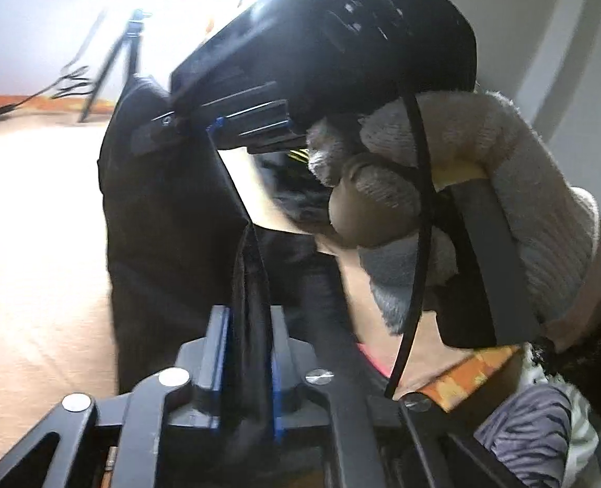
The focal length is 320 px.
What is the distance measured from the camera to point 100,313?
20.5cm

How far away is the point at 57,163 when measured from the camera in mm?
293

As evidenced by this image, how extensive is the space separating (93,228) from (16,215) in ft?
0.276

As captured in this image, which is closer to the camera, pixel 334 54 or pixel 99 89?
pixel 334 54

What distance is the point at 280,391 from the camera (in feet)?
0.247

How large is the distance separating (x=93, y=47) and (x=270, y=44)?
1.724 ft

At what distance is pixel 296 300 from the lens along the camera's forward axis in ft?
0.930

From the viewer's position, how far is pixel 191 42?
45.6 cm

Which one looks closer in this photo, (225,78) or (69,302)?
(225,78)

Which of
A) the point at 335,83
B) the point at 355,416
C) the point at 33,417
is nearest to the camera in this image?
the point at 355,416

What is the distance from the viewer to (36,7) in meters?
0.279

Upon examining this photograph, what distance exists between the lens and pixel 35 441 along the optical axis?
0.042 metres

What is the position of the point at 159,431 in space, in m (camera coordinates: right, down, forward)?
(-0.028, 0.040, 0.055)

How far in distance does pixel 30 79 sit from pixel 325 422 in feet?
2.125

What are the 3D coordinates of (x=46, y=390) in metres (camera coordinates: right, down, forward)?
(-0.159, 0.099, 0.143)

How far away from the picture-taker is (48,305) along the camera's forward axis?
18.5 centimetres
